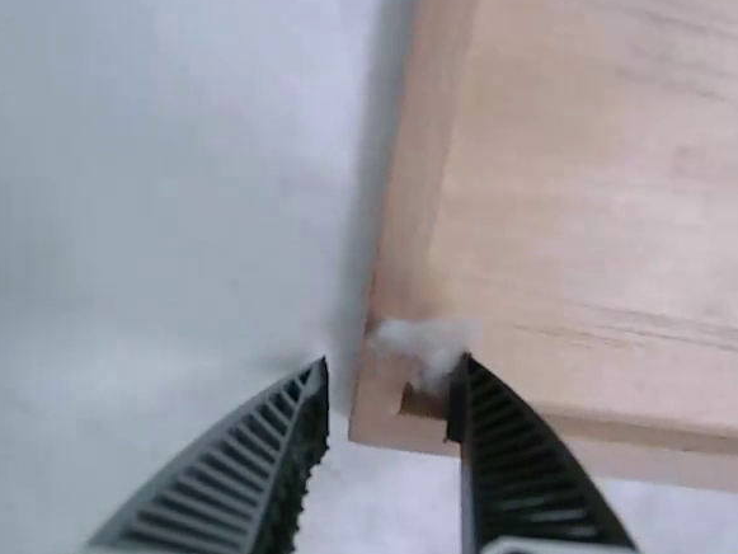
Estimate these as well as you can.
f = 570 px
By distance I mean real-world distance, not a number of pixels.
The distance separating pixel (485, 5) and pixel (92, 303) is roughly 92mm.
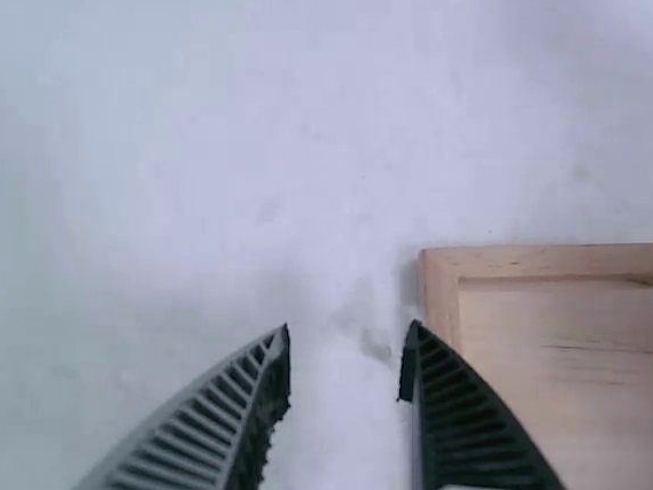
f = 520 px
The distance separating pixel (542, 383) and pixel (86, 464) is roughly 133mm.
